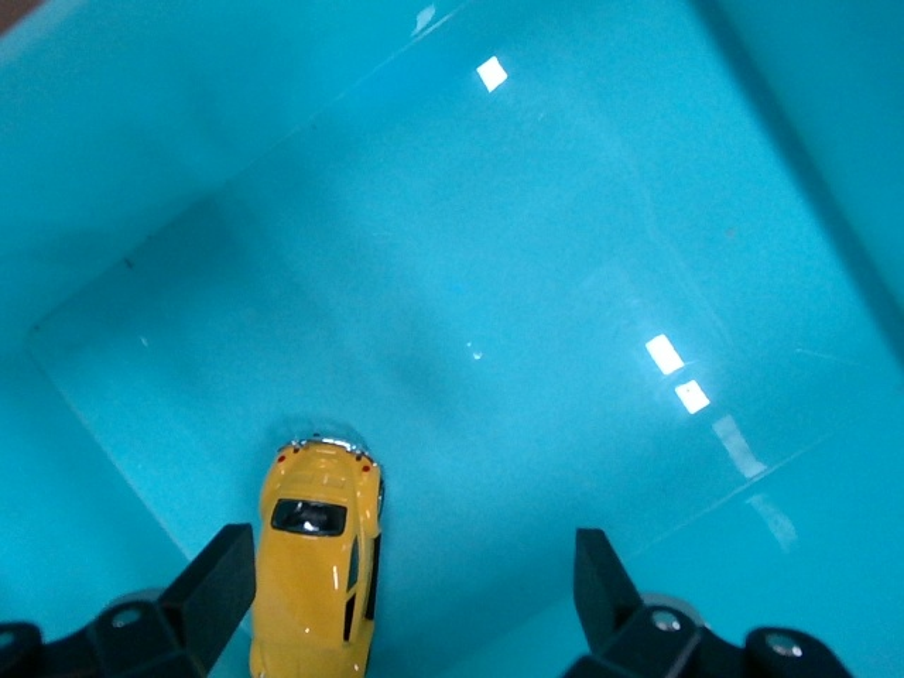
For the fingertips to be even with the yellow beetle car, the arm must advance 1.4 in.
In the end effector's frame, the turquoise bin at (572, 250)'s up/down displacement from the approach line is 3.5 in up.
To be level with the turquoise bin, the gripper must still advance 2.2 in.
